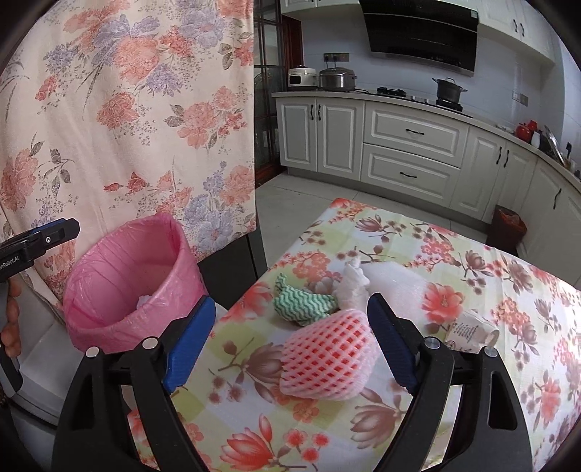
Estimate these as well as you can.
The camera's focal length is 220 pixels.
The surface at <333, 179> or the surface at <379, 421>, farther from camera? the surface at <333, 179>
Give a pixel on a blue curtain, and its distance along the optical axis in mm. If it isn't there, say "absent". absent
The floral curtain near <127, 108> vs the surface at <353, 372>, which is nearer the lens? If it isn't there, say "absent". the surface at <353, 372>
